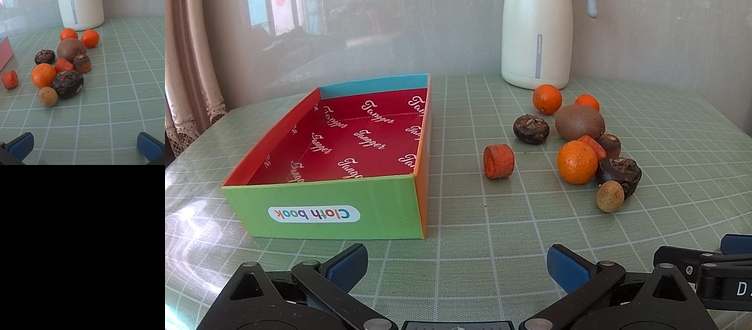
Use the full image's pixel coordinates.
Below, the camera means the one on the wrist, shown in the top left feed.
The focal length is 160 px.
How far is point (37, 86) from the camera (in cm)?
23.8
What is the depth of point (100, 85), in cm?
23.7
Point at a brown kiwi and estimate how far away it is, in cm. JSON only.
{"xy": [71, 49], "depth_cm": 26.8}
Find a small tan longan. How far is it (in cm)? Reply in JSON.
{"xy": [47, 97], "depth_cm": 20.0}
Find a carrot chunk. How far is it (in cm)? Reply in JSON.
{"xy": [10, 79], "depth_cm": 25.2}
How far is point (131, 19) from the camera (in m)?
0.46
